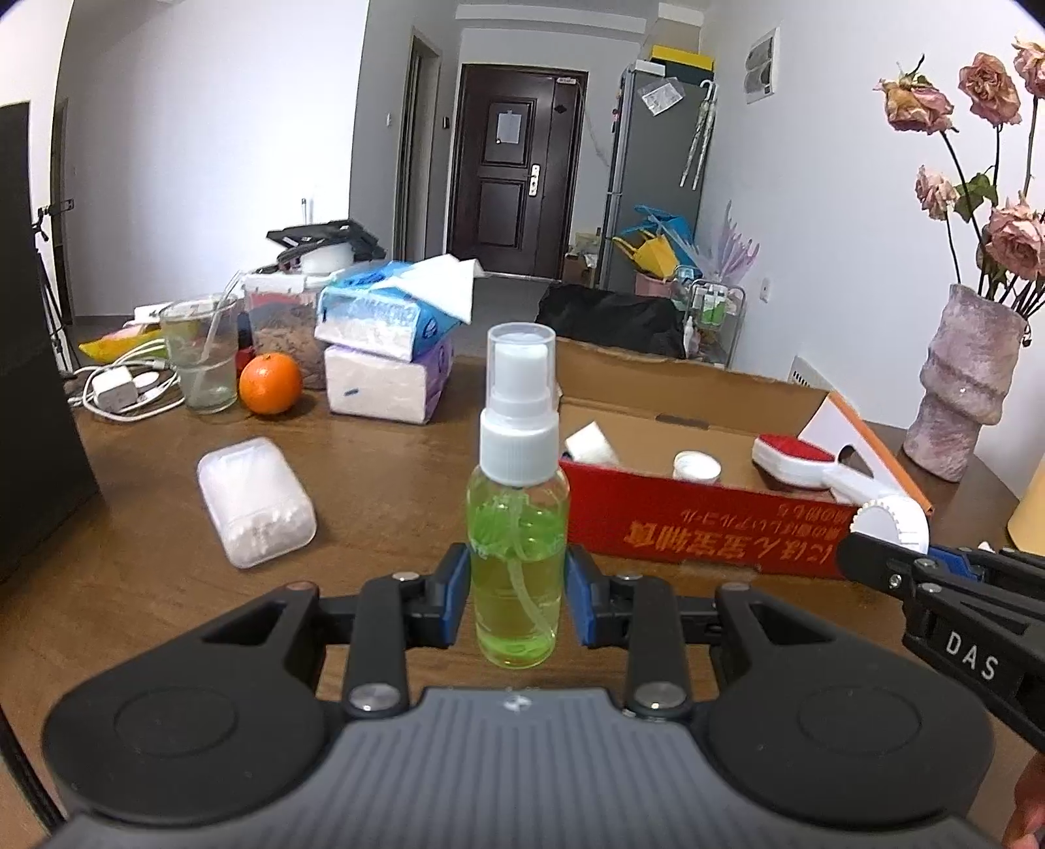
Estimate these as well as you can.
Measured across, the green spray bottle comes to 3 centimetres.
The physical width of the white cap at <520, 416> comes out to 2 centimetres.
The actual length of the white cap at <520, 416> is close to 4 centimetres.
From where the picture was taken, the green spray bottle is about 13 centimetres away.
Comparing the orange-rimmed cardboard box and the white cap at <520, 416>, the smaller distance from the camera belongs to the white cap.
